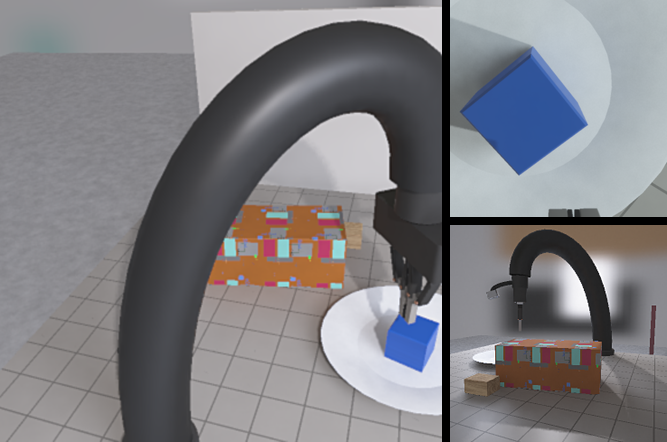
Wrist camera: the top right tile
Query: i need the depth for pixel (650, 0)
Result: approximately 7.3 inches
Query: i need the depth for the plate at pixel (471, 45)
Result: approximately 7.7 inches
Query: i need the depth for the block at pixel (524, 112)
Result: approximately 6.3 inches
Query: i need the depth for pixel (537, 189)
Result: approximately 8.9 inches
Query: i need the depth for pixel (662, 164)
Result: approximately 8.4 inches
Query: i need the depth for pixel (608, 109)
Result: approximately 8.5 inches
